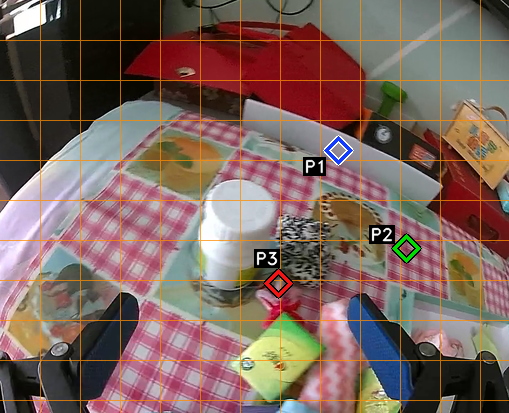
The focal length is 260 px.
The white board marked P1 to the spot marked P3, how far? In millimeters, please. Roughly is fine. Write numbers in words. Two hundred ninety-three millimetres
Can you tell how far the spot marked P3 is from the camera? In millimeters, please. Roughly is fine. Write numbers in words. Two hundred twenty-three millimetres
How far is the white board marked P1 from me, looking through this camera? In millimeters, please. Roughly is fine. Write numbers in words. Four hundred twenty-seven millimetres
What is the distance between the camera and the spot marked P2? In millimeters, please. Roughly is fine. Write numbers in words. Three hundred fourteen millimetres
